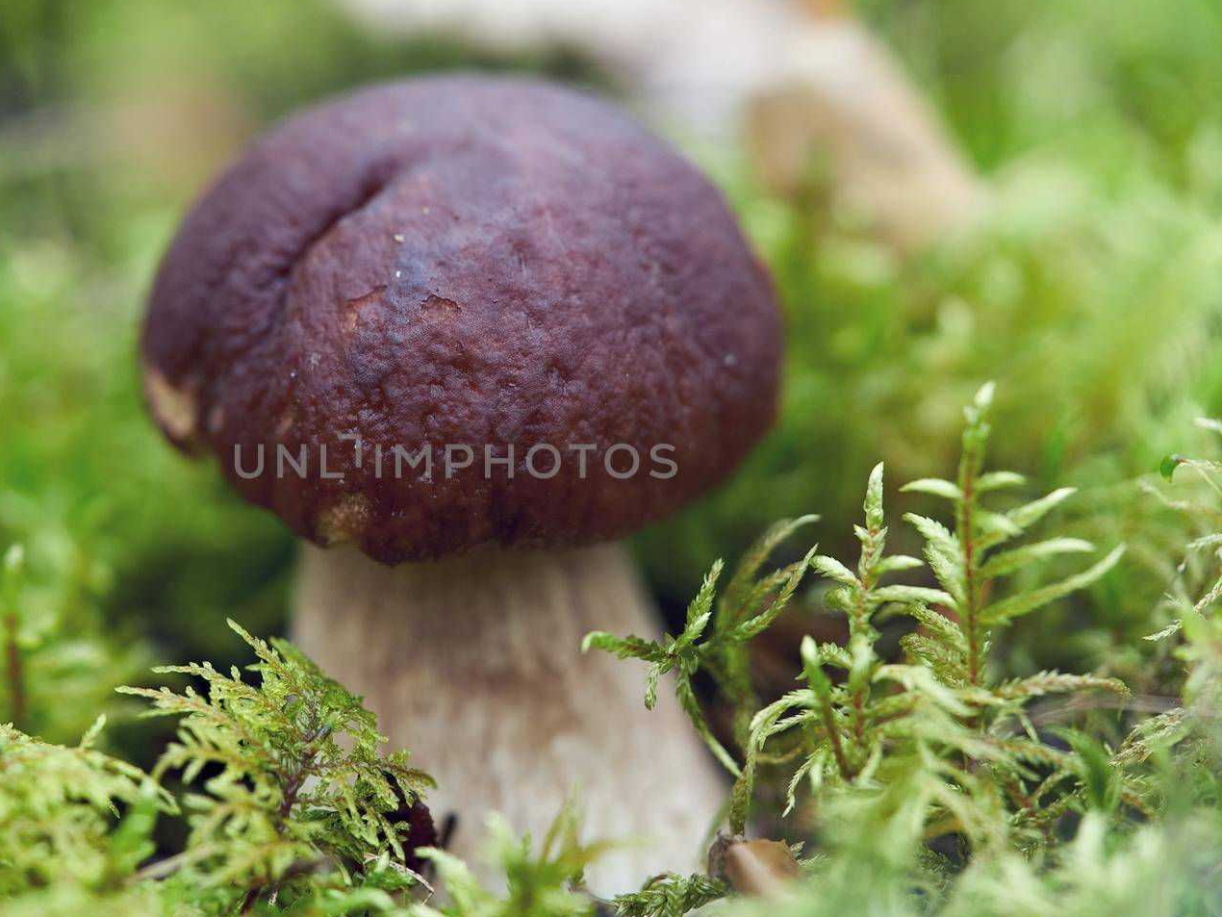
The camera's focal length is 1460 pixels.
distance from camera to the white mushroom stem: 16 cm.
camera range to the spot at (429, 445): 13 cm.
distance the white mushroom stem at (518, 697) to the spot at (633, 266): 5 cm.
the spot at (517, 649) camera depth: 16 cm.
depth at the spot at (177, 359): 15 cm.
the spot at (633, 266) depth estimate: 14 cm.
